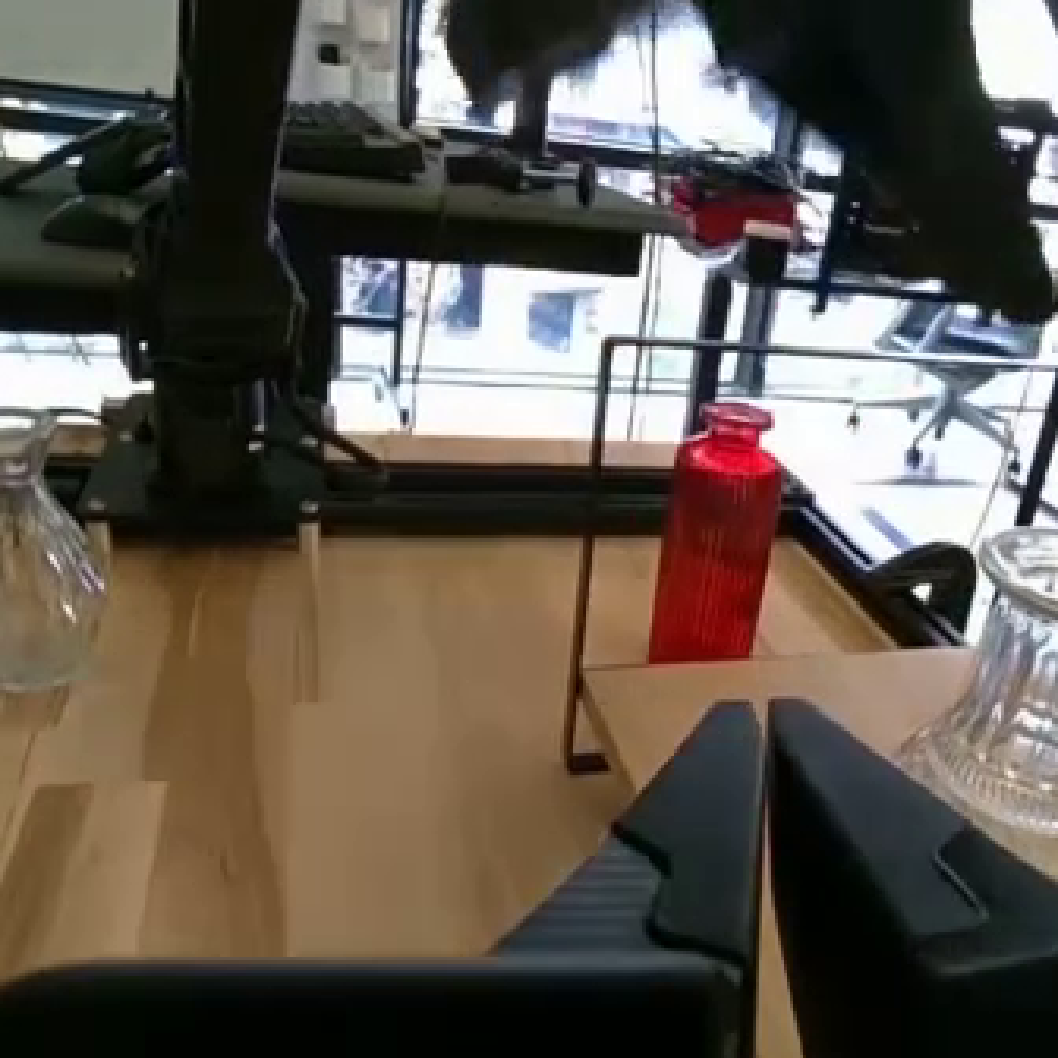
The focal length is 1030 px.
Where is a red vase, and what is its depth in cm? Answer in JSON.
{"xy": [716, 530], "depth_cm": 47.8}
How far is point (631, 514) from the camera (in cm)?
66.5
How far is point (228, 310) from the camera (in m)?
0.503
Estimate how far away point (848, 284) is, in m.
2.514
